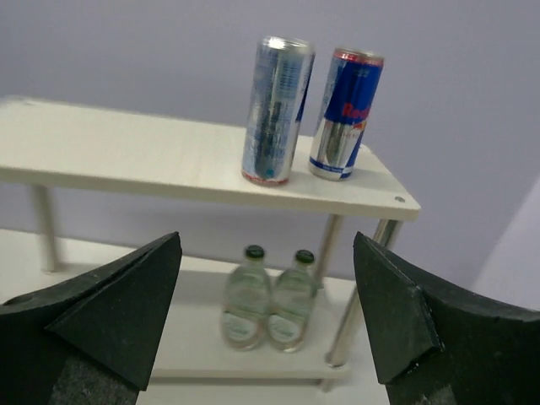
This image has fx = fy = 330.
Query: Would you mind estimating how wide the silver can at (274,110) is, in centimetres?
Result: ~5.1 cm
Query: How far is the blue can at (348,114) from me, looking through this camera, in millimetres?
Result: ~345 mm
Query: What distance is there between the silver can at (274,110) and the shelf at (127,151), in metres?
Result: ~0.164 m
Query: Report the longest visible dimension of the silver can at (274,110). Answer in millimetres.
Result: ~136 mm
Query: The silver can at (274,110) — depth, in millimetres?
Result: ~304 mm
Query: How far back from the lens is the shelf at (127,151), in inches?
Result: ~13.7 in
